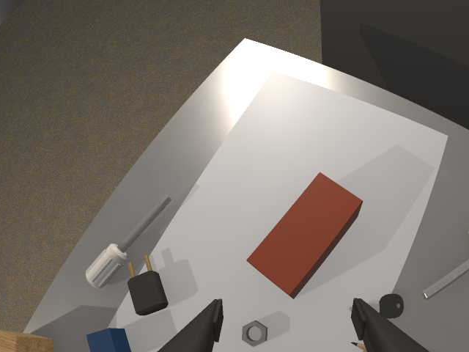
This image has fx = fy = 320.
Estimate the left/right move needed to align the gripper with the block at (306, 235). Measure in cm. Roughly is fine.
2 centimetres right.
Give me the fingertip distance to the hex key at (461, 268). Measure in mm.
Close to 172 millimetres.
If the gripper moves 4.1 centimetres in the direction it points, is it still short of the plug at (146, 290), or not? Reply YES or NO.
YES.
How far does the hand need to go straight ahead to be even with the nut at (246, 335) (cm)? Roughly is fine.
Roughly 6 centimetres.
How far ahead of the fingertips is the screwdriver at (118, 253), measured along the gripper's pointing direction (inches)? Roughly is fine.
Looks like 4 inches.
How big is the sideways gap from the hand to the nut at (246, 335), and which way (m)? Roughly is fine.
Around 0.03 metres left.
